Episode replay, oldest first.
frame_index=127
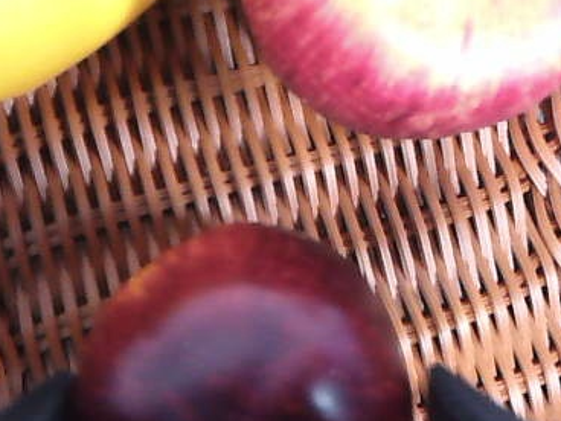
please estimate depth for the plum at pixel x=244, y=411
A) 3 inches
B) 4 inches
B
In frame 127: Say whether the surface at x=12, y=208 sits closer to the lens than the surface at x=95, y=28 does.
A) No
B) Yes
A
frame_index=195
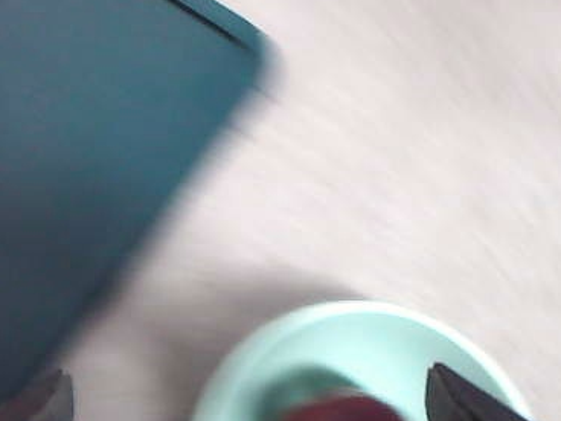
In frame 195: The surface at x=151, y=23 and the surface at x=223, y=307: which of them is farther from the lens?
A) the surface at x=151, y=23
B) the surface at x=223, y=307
A
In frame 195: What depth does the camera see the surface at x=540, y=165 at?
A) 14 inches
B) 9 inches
A
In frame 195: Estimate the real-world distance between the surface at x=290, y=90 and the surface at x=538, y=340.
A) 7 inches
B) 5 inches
A
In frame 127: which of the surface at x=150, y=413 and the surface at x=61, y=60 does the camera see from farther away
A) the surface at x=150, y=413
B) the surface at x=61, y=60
B
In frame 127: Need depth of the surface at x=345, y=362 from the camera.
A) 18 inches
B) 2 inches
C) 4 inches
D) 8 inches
C
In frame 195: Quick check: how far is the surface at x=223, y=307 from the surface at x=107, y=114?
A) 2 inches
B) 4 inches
B
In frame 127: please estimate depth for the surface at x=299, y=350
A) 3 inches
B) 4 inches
B
